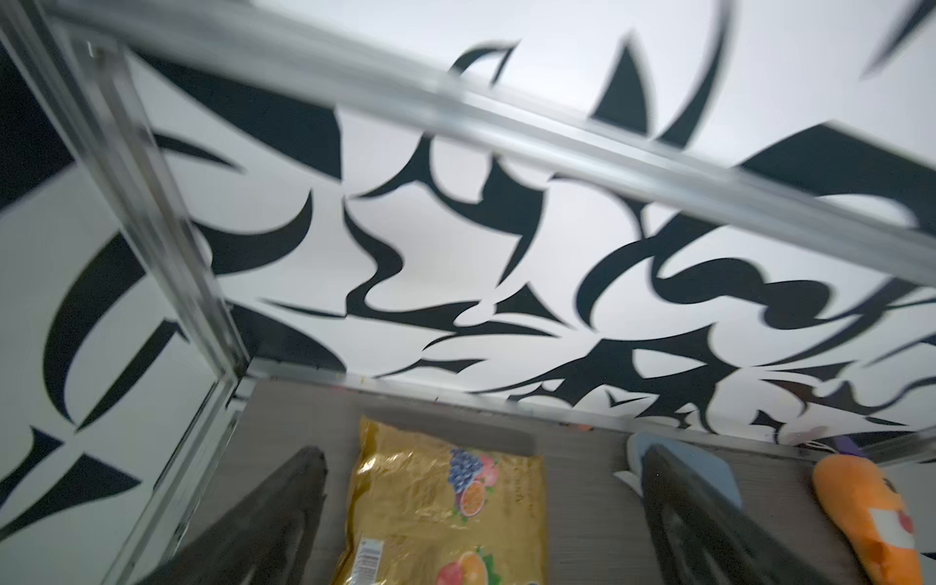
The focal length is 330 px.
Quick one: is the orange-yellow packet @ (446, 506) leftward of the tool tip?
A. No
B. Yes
B

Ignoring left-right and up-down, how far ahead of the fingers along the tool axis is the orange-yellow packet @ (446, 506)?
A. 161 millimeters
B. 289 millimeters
A

